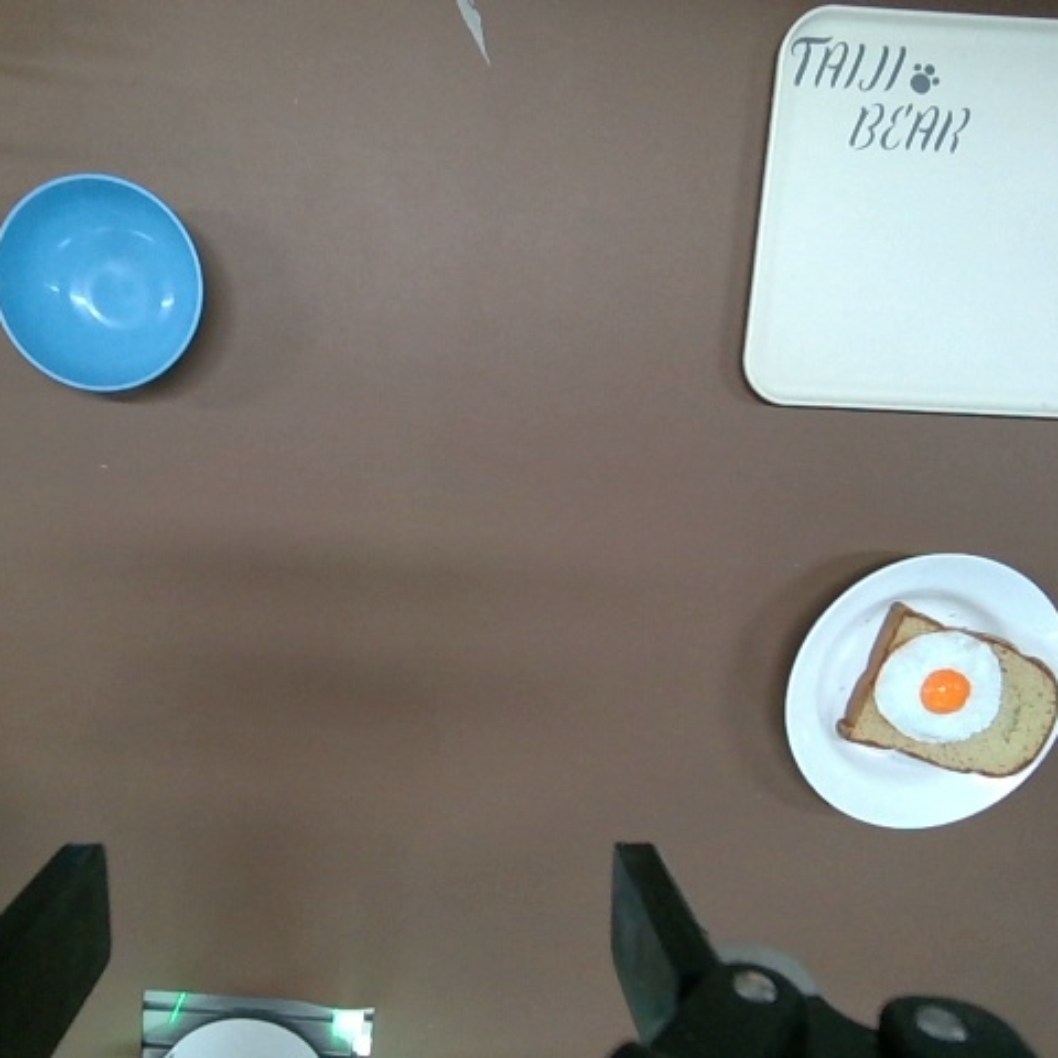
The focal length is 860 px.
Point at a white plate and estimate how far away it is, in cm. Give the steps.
Pixel: (882, 787)
Endpoints: (823, 797), (1035, 585)
Size in the image = sqrt((1035 - 823)^2 + (797 - 585)^2) = 300 px
Physical size ≈ 22.2 cm
Distance from the camera = focal length * physical size / size in the image = 860 * 22.2 / 300 = 63.6 cm
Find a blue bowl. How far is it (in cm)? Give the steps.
Pixel: (93, 270)
Endpoints: (96, 175), (96, 391)
Size in the image = 391 - 175 = 216 px
Physical size ≈ 13.7 cm
Distance from the camera = focal length * physical size / size in the image = 860 * 13.7 / 216 = 54.5 cm
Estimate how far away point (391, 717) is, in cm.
66.7
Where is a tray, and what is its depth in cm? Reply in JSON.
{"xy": [935, 258], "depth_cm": 60.7}
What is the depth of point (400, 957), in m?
0.713
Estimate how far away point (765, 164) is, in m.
0.590
